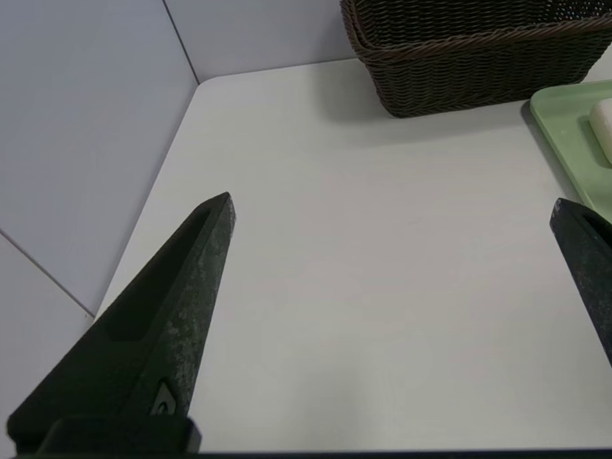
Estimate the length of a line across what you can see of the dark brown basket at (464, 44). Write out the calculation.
Real span ≈ 26.4 cm
Edge pixels: (354, 49), (605, 49)
Apparent span = 605 - 354 = 251 px
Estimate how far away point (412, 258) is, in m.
0.358
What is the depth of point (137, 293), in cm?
8.3
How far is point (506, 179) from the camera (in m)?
0.410
